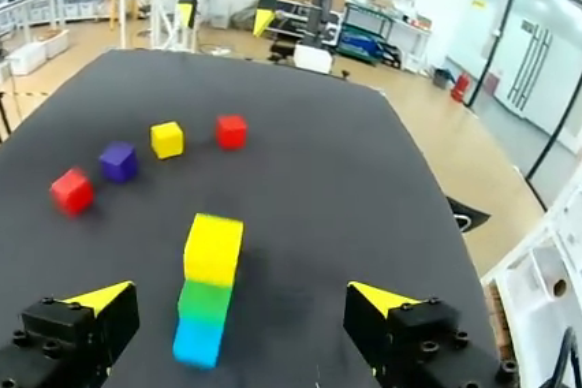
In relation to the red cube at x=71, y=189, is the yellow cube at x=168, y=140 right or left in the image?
right
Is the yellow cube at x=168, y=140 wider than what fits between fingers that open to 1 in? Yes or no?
Yes.
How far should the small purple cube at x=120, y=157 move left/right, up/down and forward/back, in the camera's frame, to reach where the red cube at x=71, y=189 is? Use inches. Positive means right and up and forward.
(-1.4, -1.3, -1.7)
